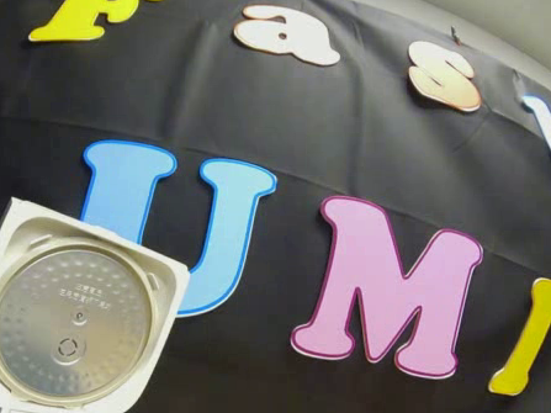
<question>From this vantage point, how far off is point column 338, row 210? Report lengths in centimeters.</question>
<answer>69.7</answer>
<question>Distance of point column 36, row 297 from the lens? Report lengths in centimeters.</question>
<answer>33.2</answer>
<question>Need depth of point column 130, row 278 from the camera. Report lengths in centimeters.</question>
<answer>41.9</answer>
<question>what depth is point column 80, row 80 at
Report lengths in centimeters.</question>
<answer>71.1</answer>
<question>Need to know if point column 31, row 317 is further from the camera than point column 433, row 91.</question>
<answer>No</answer>
